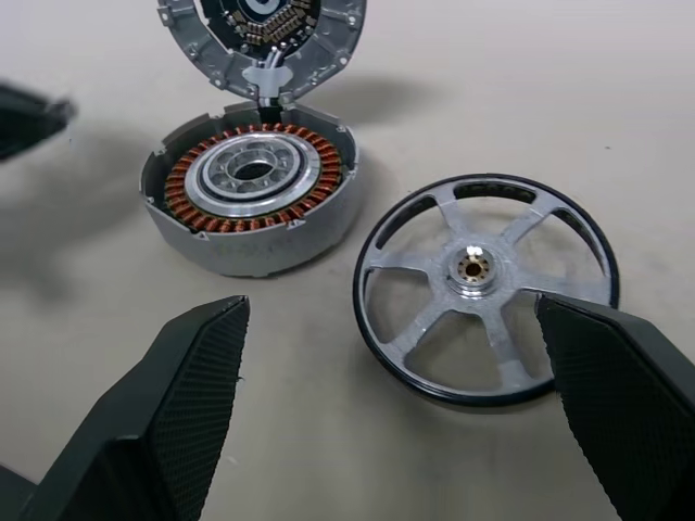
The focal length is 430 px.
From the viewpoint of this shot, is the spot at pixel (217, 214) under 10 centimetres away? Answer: No.
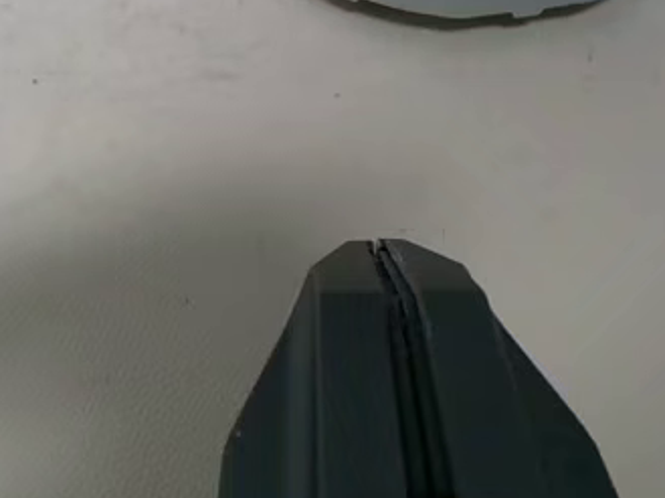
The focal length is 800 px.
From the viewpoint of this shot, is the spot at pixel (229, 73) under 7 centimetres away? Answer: No.
